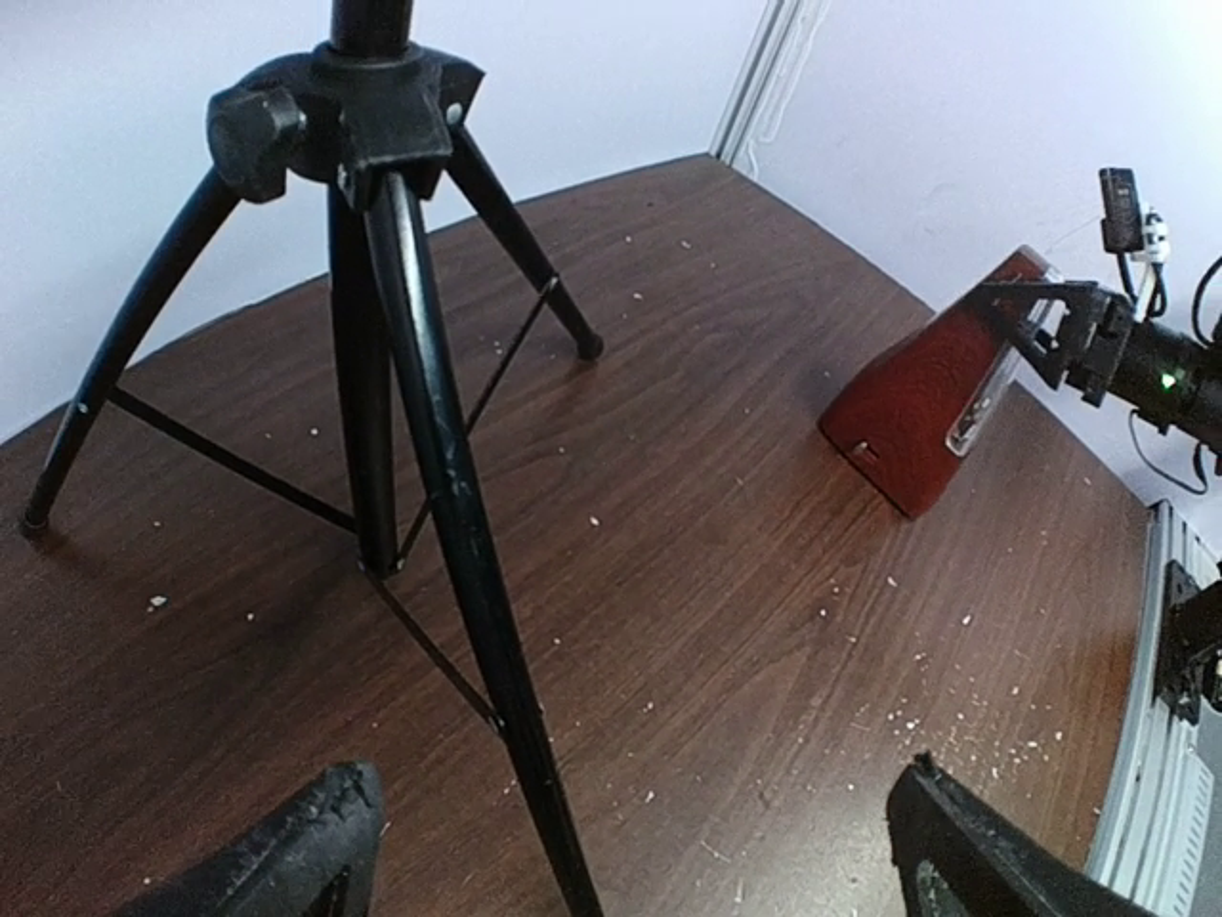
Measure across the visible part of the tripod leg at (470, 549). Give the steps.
Real size ≈ 1.3 cm
Edges: (443, 557), (493, 544)
Apparent size = sqrt((493 - 443)^2 + (557 - 544)^2) = 52 px
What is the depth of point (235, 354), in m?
0.373
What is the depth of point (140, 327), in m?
0.170
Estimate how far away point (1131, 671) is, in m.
0.423
